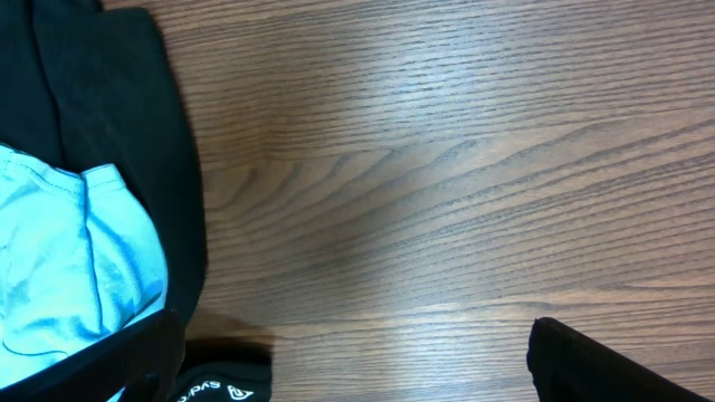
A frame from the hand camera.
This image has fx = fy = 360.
Between point [329, 354] and point [488, 153], what's closest to the camera? Tell me briefly.
Going with point [488, 153].

dist point [258, 174] to point [456, 218]? Answer in a sentence.
I get 0.139 metres.

Could you estimate how far point [487, 262] is from the camera? Answer in a sentence.
That's 0.261 metres.

What is the distance between the camera and point [620, 160]? Tell me briefly.
Looks like 0.240 metres.

